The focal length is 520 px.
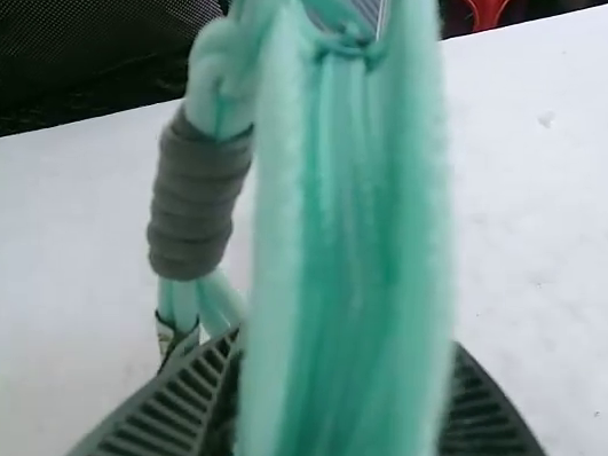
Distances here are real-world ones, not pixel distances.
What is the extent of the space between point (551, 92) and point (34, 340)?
0.441 metres

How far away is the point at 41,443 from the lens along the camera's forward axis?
0.237 metres

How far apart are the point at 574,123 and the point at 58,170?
16.03 inches

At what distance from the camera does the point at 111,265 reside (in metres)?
0.320

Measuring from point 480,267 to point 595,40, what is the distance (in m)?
0.351

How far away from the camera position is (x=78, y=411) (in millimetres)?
248

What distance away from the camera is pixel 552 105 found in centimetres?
44.1

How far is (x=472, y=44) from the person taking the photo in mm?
536

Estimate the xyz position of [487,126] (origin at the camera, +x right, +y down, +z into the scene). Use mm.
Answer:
(147, -81, 424)

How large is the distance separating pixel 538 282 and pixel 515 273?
1.3 cm

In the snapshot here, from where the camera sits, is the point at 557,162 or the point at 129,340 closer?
the point at 129,340

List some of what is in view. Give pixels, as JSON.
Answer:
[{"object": "grey band", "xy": [192, 203]}]

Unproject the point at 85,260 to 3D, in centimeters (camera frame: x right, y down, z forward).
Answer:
(-13.9, 2.1, 32.4)

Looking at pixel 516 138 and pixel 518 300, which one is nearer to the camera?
pixel 518 300

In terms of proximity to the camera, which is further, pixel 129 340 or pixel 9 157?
pixel 9 157

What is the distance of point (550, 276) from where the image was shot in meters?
0.306

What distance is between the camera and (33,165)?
1.323 ft

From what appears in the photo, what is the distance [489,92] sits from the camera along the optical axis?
464 millimetres
